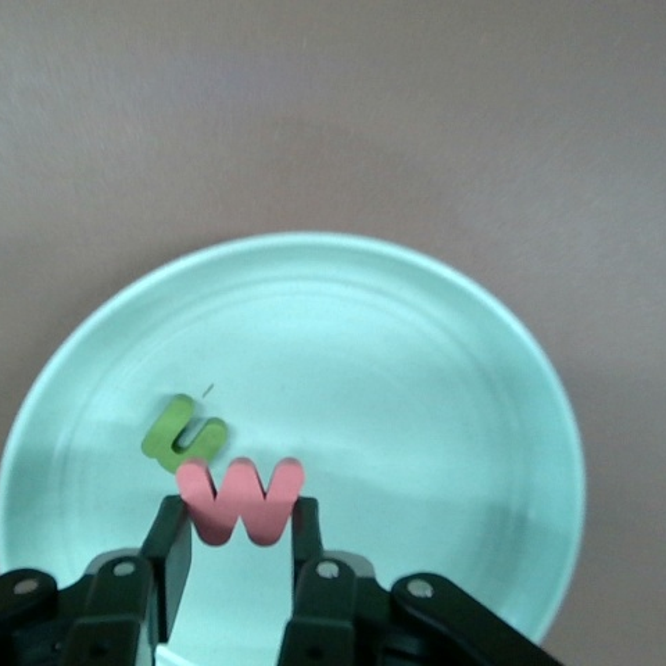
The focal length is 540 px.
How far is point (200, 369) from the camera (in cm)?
18.8
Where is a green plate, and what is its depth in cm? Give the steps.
Location: (347, 354)
Edge pixels: (30, 390), (580, 453)
Span in the image = √((580 − 30)² + (453 − 390)²) = 554 px
True span ≈ 18.3 cm
Distance = focal length × true span ÷ span in the image = 540 × 18.3 ÷ 554 = 17.8 cm
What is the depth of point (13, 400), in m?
0.190
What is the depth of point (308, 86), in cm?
18.2
